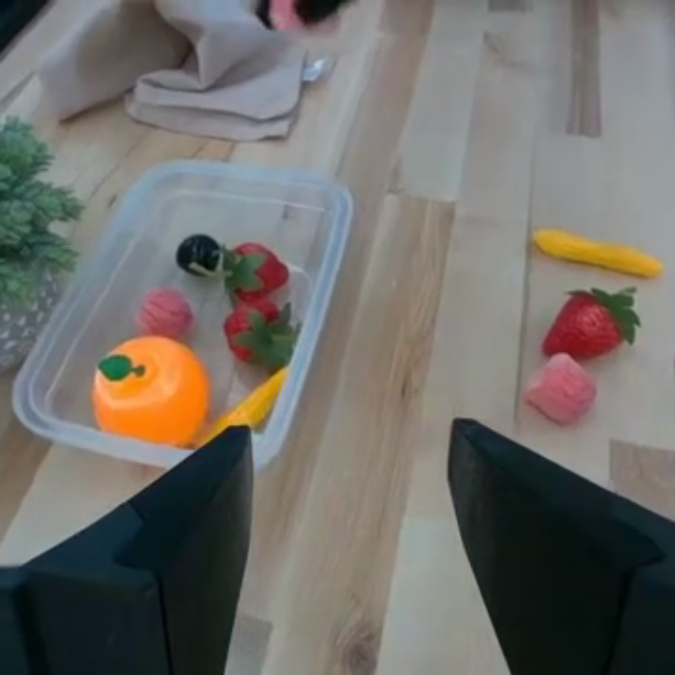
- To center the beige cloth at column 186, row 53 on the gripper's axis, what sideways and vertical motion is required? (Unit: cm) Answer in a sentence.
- To aim the arm at the beige cloth, jog it 9.2 cm left and 10.6 cm up.
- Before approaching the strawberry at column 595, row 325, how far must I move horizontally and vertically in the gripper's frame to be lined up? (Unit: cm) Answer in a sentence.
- It's 13.5 cm right and 3.5 cm down in the gripper's frame.
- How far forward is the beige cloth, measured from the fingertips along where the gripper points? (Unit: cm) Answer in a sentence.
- Moving straight along its axis, the tool tip reaches the level of the beige cloth after 41.5 cm.
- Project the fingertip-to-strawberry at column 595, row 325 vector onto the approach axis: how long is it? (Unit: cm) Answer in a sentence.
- Along the gripper's pointing direction, the strawberry at column 595, row 325 lies ahead of the fingertips by 17.9 cm.
